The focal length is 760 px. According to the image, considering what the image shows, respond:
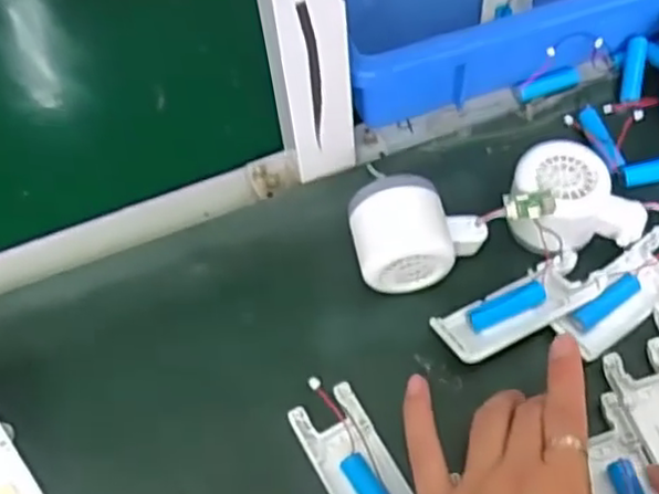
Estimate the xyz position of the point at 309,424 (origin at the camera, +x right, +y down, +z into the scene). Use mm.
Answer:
(-11, 101, 436)

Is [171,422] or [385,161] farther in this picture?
[385,161]

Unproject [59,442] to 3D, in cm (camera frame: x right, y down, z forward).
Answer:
(-15.2, 11.1, 44.2)

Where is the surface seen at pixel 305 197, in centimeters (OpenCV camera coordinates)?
(-1.6, -3.4, 53.1)

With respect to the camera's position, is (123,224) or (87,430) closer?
(87,430)

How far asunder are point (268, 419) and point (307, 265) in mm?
108

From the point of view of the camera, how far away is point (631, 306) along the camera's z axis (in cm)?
46.2

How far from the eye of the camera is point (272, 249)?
1.671 feet

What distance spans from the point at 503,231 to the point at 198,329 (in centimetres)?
20.5

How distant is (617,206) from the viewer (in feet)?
1.512

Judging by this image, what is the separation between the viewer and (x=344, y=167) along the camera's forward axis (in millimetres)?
517

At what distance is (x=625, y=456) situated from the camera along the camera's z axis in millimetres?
414

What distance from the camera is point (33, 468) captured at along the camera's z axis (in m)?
0.435

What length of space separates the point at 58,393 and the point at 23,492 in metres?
0.056

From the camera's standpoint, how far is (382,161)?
536 mm

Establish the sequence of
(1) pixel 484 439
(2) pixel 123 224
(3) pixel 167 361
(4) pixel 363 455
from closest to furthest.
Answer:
(1) pixel 484 439 → (4) pixel 363 455 → (3) pixel 167 361 → (2) pixel 123 224

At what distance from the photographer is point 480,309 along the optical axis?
1.516 ft

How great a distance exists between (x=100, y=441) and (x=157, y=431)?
3.2 cm

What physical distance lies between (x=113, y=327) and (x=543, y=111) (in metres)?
0.331

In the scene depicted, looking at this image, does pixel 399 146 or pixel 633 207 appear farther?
pixel 399 146

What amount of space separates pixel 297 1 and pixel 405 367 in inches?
8.52

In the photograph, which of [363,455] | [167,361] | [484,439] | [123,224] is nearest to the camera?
[484,439]

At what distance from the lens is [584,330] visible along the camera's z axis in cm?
45.7
